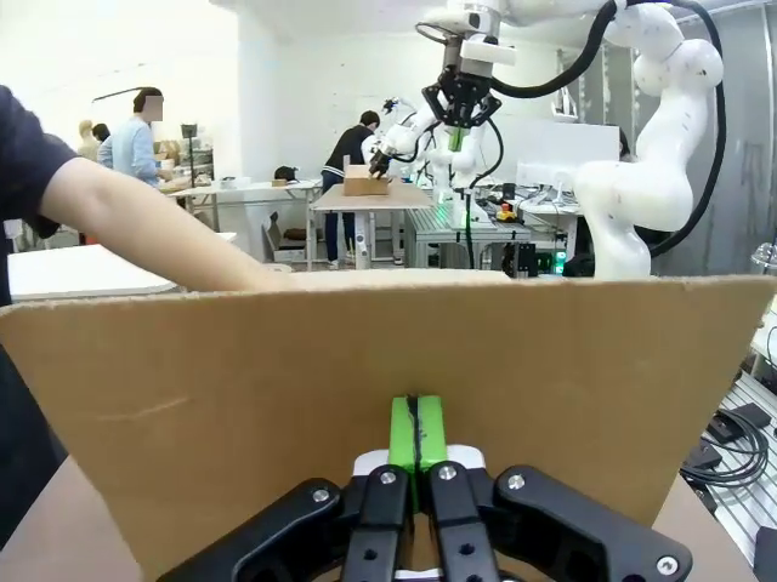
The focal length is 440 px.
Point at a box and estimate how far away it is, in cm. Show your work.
Location: (359, 184)
Endpoints: (345, 180), (387, 180)
Apparent span = 387 - 345 = 42 px
Actual span ≈ 24.0 cm
Distance from the camera = focal length × actual span / apparent span = 440 × 24.0 / 42 = 251.4 cm
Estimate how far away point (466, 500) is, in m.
0.095
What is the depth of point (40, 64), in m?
4.098
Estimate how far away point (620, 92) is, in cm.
365.0
